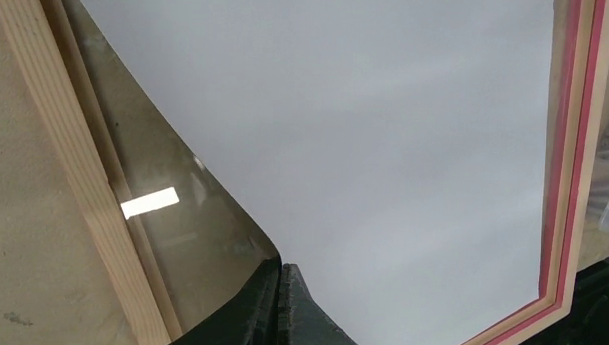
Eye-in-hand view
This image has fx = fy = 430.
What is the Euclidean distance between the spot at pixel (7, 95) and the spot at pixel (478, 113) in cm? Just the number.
25.0

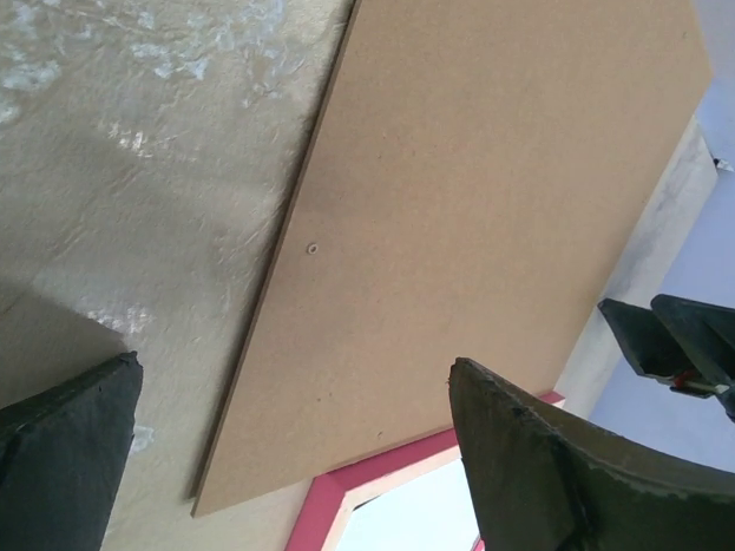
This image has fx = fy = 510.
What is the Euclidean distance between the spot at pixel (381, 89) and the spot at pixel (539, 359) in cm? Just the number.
33.8

